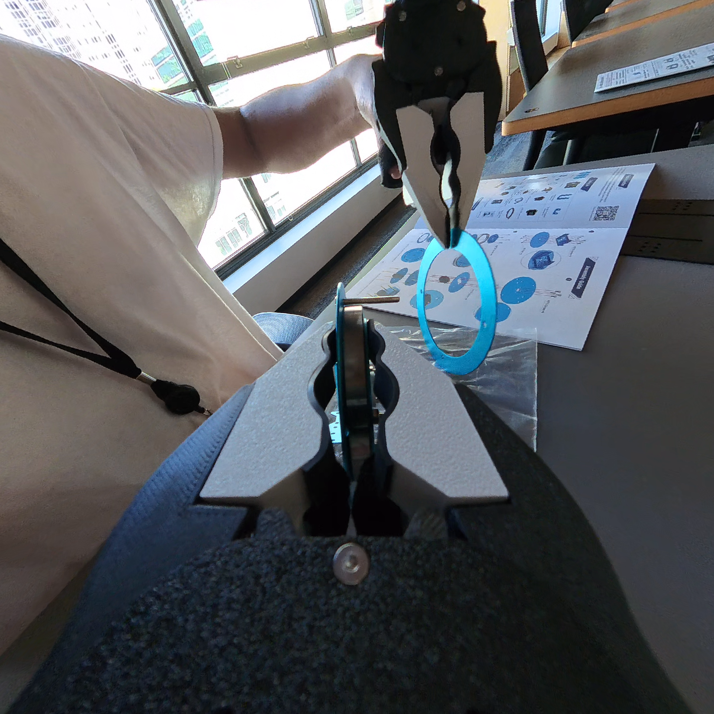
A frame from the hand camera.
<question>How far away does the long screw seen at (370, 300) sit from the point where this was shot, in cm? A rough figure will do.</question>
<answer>16 cm</answer>
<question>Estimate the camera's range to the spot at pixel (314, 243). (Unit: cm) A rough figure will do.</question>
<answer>209 cm</answer>
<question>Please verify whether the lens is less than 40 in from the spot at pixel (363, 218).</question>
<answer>no</answer>
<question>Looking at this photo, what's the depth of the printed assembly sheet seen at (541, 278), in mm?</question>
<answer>331 mm</answer>
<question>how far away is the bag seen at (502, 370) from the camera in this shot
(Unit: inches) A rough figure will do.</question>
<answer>10 in</answer>
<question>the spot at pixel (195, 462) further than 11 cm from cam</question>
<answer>no</answer>
